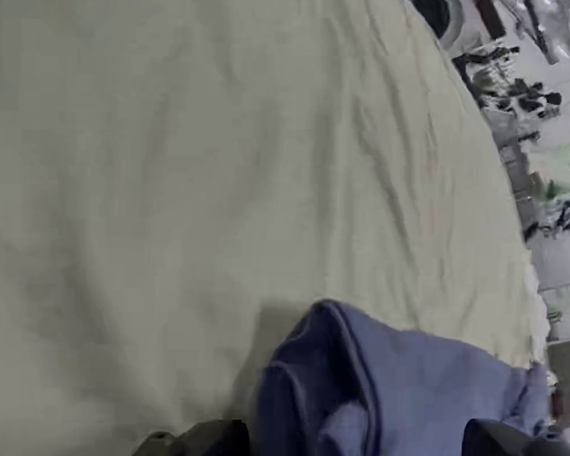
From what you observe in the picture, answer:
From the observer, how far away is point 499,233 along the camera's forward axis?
20.15 inches

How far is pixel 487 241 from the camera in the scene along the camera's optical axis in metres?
0.408

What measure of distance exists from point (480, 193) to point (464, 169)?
3.23 inches

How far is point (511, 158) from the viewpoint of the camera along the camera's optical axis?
4.912 m

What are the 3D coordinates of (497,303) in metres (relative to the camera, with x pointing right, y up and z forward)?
(0.303, -0.103, 0.391)

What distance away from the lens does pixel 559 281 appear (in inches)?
145.39

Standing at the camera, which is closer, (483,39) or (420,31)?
(420,31)

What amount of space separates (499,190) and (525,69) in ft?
22.483

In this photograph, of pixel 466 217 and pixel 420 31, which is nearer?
pixel 466 217

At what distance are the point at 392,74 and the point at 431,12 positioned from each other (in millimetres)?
1326

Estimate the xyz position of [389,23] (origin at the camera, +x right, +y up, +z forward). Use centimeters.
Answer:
(10.7, 24.4, 32.5)

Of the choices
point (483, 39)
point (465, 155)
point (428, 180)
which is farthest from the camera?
point (483, 39)

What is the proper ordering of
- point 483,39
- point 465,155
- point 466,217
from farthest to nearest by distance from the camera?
point 483,39
point 465,155
point 466,217

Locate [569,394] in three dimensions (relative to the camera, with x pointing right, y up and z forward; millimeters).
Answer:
(2784, -1603, 2077)

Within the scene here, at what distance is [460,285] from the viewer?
273mm

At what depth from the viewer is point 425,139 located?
0.951 ft

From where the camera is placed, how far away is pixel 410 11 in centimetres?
49.1

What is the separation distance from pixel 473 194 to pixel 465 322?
0.718 ft

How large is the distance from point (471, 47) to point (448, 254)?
1.483 metres

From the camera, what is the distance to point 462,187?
1.192 feet

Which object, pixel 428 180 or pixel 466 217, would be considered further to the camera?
pixel 466 217

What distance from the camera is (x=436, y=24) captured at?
3.975ft

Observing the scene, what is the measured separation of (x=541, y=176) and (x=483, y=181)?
518.8 centimetres
